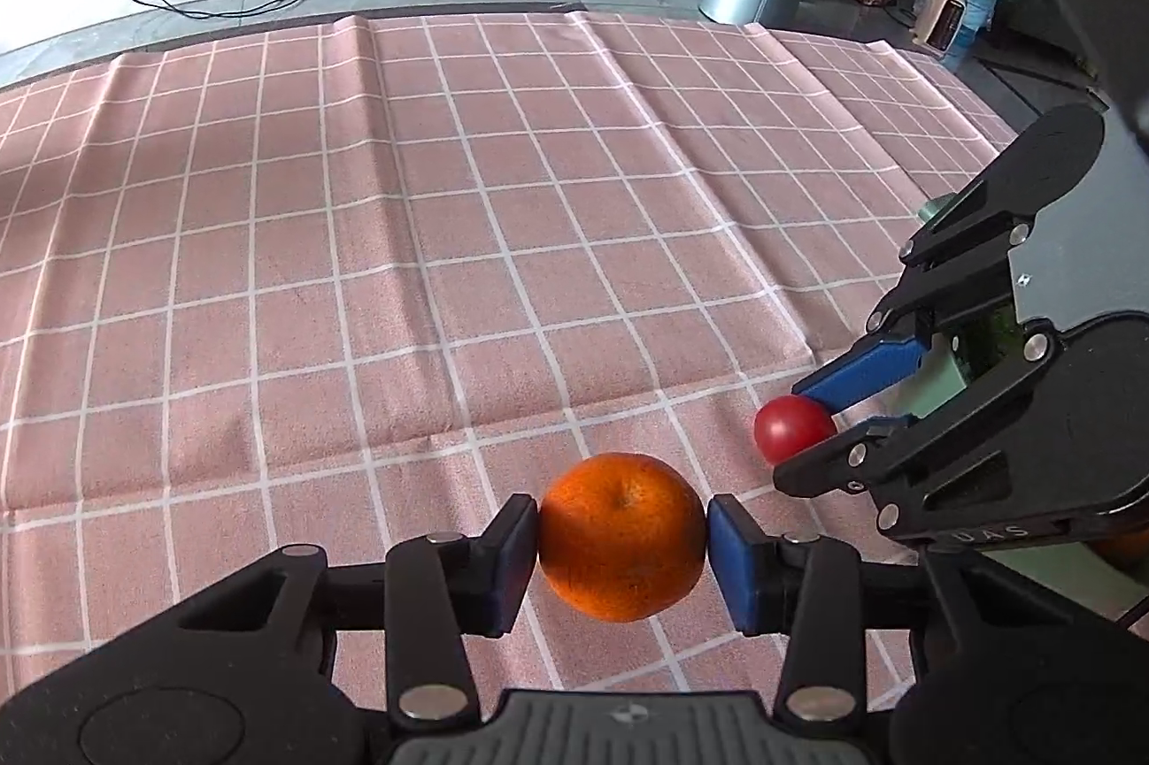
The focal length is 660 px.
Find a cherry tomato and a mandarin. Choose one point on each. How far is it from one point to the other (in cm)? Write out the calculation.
Cherry tomato: at (790, 424), depth: about 22.5 cm
Mandarin: at (618, 523), depth: about 13.9 cm
Offset in the image plane: about 6.0 cm
Depth offset = 22.5 - 13.9 = 8.6 cm
Distance = sqrt(offset in the image plane^2 + depth offset^2) = sqrt(6.0^2 + 8.6^2) = 10.5 cm
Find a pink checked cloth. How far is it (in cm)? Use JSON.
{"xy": [343, 284], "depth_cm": 25.6}
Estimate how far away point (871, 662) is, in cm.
21.0
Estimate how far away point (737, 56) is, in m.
0.479
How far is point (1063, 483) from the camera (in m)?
0.109
